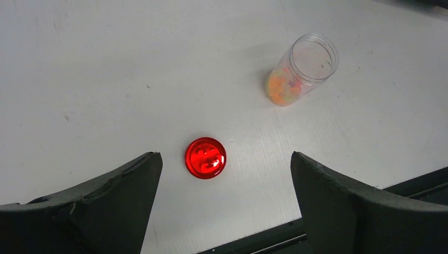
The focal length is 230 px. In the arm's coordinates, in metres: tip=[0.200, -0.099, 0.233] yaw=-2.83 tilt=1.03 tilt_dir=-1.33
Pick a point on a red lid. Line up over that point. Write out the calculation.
Red lid: pixel (206, 156)
Spot straight below the gripper: (210, 160)
Error right in the image ≈ -0.006 m
Error up in the image ≈ 0.006 m
Image right, in the arm's axes = (cos(yaw), sin(yaw)) = (cos(-2.83), sin(-2.83)) = (-0.952, -0.307)
Image up, in the arm's axes = (-sin(yaw), cos(yaw)) = (0.307, -0.952)
Move = error right × image right + error up × image up = -0.006 × (-0.952, -0.307) + 0.006 × (0.307, -0.952) = (0.008, -0.004) m
Goal = tip + move = (0.200, -0.099) + (0.008, -0.004) = (0.208, -0.103) m
Length of the move = √(0.008² + (-0.004)²) = 0.009 m
Lined up before moving (within 0.02 m)? 0.009 < 0.02, so yes
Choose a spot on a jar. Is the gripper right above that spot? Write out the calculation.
Jar: pixel (307, 65)
Spot straight below the gripper: (210, 160)
Error right in the image ≈ 0.114 m
Error up in the image ≈ 0.117 m
Image right, in the arm's axes = (cos(yaw), sin(yaw)) = (cos(-2.83), sin(-2.83)) = (-0.952, -0.307)
Image up, in the arm's axes = (-sin(yaw), cos(yaw)) = (0.307, -0.952)
Move = error right × image right + error up × image up = 0.114 × (-0.952, -0.307) + 0.117 × (0.307, -0.952) = (-0.073, -0.146) m
Goal = tip + move = (0.200, -0.099) + (-0.073, -0.146) = (0.127, -0.245) m
Length of the move = √((-0.073)² + (-0.146)²) = 0.163 m
Lined up (within 0.02 m)? 0.163 ≥ 0.02, so no
